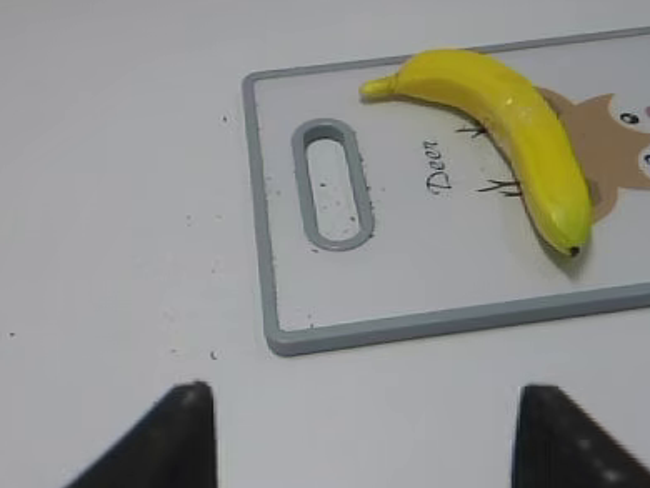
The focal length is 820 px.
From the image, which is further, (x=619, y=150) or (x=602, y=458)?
(x=619, y=150)

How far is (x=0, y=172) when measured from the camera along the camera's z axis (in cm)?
51.4

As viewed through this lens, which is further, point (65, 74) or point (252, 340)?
point (65, 74)

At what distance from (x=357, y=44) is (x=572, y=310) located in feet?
0.879

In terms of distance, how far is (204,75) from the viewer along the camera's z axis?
1.876 feet

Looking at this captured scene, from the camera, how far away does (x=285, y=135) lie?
0.518 meters

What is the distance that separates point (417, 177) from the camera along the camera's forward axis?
0.487 metres

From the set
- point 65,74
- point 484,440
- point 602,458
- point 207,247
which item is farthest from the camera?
point 65,74

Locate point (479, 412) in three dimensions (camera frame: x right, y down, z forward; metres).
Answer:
(0.073, 0.080, 0.389)

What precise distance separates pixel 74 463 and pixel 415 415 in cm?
15.9

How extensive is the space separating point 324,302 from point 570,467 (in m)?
0.336

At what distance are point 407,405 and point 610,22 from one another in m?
0.356

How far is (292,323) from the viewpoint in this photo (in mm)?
421

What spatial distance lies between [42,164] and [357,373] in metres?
0.250

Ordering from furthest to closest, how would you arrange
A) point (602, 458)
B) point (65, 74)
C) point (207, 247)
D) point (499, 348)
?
point (65, 74)
point (207, 247)
point (499, 348)
point (602, 458)

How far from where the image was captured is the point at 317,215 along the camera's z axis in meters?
0.473

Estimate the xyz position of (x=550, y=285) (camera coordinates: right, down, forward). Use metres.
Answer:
(0.118, 0.022, 0.428)

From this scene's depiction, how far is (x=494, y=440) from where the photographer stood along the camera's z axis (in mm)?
379

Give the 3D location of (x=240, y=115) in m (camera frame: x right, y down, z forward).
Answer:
(-0.055, -0.085, 0.540)

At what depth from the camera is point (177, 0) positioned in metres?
0.637

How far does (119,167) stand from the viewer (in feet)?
1.680

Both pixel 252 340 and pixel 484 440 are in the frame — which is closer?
pixel 484 440

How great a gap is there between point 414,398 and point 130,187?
0.724ft
